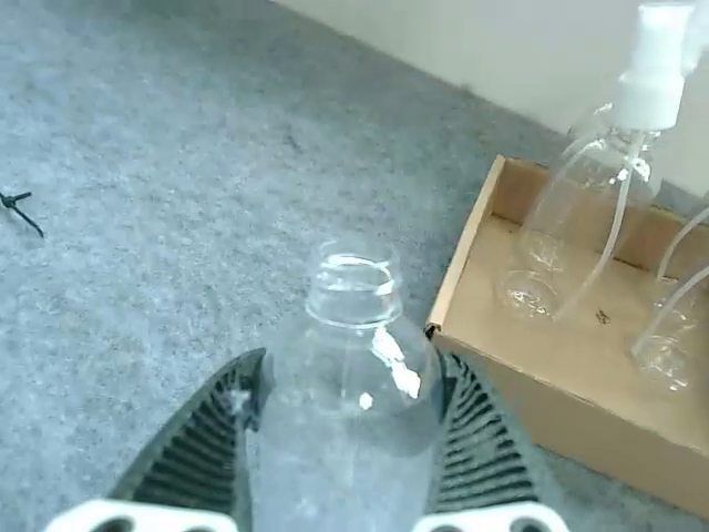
[request] Estimate the real-world distance between point (x=310, y=172) and point (x=359, y=40).
A. 237 millimetres B. 353 millimetres
[reply] A
[request] From the camera, how far is point (x=555, y=255)?
A. 190 millimetres B. 282 millimetres
[reply] B
[request] From this vantage point, how far off is point (x=310, y=172)?
A. 656 millimetres B. 2749 millimetres C. 1343 millimetres D. 320 millimetres
[reply] D
[request] Distance of point (x=151, y=288) from the lens?
A. 233 millimetres B. 450 millimetres
[reply] A
